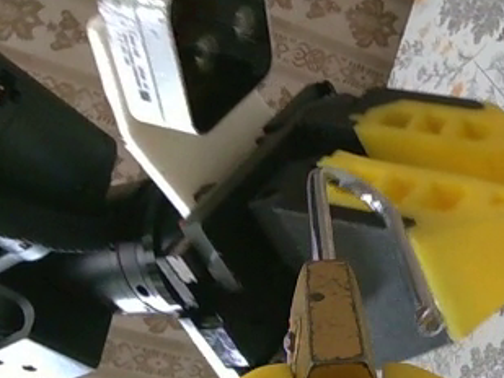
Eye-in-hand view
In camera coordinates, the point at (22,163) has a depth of twenty-two centimetres.
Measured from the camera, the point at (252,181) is eighteen centimetres away.
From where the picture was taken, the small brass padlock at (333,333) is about nine centimetres away.
